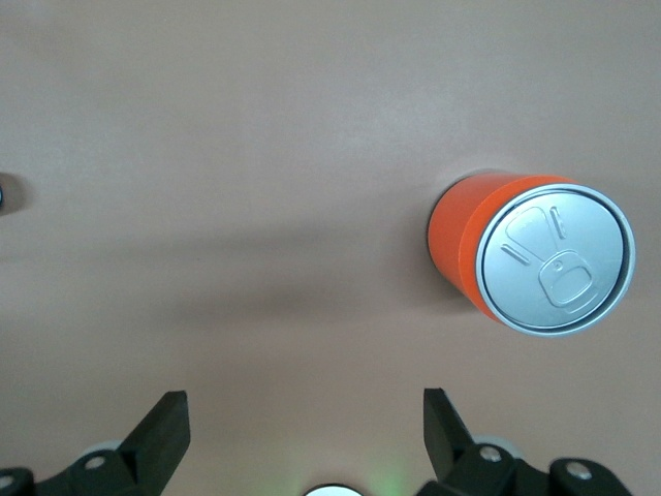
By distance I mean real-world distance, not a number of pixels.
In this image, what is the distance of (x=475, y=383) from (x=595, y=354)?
7.79 inches

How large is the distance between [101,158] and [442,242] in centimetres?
52.2

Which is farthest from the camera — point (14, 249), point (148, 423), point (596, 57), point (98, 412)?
point (98, 412)

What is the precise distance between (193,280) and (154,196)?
5.68 inches

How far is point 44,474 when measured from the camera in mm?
738

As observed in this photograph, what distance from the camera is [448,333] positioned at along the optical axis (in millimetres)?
648

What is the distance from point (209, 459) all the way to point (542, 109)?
797 mm

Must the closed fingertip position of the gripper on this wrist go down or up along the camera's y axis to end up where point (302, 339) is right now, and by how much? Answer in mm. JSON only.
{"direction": "down", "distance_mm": 88}

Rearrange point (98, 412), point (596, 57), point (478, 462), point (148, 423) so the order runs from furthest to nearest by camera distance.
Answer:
point (98, 412) → point (596, 57) → point (148, 423) → point (478, 462)

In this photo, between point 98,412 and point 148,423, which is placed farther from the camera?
point 98,412

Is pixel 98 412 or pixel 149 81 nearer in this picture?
pixel 149 81

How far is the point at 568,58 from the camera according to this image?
554 millimetres

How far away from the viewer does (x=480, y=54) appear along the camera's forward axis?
0.558 metres

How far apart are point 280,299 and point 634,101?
0.596 meters

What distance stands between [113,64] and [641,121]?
2.523ft

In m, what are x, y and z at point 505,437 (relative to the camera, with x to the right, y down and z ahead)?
(0.298, 0.325, 0.684)

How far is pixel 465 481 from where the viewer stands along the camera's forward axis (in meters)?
0.094

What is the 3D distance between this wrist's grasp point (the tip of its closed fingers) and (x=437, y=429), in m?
0.056

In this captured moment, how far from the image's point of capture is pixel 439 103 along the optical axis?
57.4cm

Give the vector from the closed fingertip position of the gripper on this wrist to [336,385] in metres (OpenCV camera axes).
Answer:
(0.016, 0.171, 0.511)

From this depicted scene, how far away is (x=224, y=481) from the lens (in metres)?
0.726

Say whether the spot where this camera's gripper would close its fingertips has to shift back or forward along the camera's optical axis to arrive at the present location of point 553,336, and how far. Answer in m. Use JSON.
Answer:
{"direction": "forward", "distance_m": 0.269}

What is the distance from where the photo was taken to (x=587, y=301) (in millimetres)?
425

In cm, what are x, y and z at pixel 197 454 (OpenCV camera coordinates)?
(-24.4, 36.9, 71.5)

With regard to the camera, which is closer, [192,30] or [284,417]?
[192,30]

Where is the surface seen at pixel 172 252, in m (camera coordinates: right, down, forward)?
(-0.255, 0.005, 0.636)

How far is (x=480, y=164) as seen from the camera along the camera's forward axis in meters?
0.590
